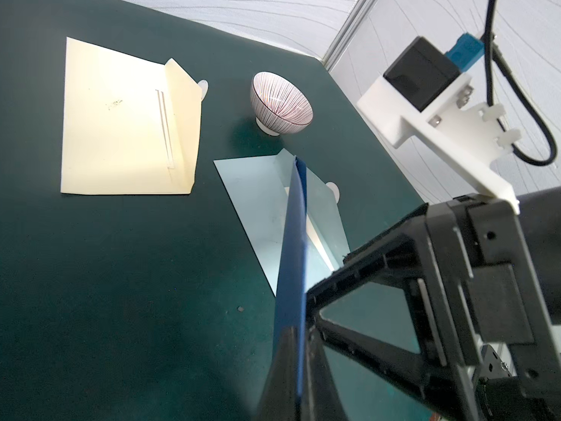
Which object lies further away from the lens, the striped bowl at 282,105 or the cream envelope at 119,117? The striped bowl is further away.
